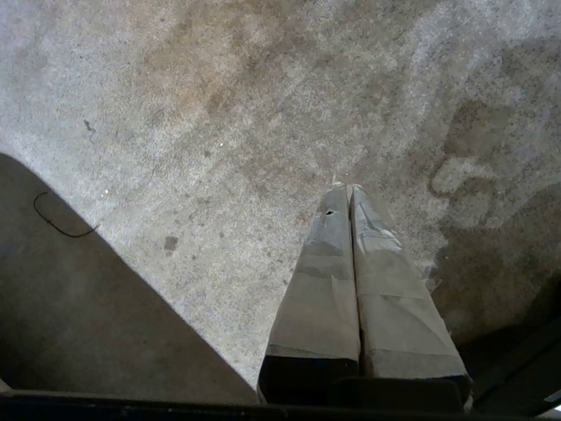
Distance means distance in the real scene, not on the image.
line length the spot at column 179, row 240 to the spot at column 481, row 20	19 in
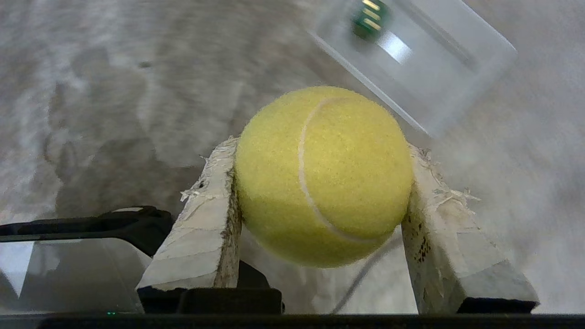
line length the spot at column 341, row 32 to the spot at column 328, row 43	1 in
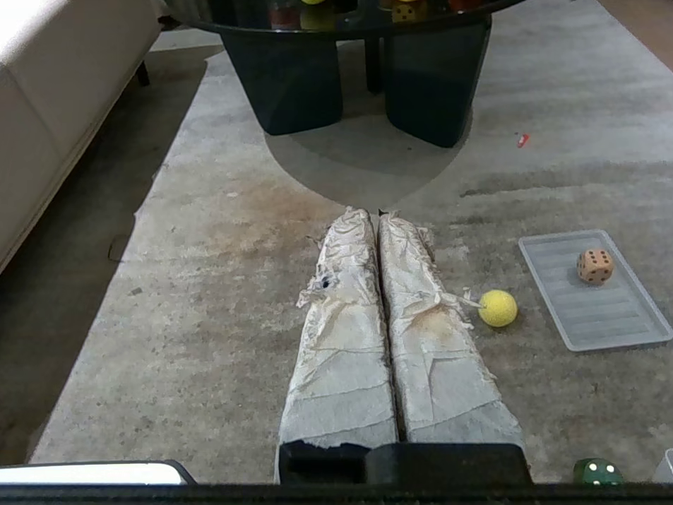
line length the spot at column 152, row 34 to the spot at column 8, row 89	30 in
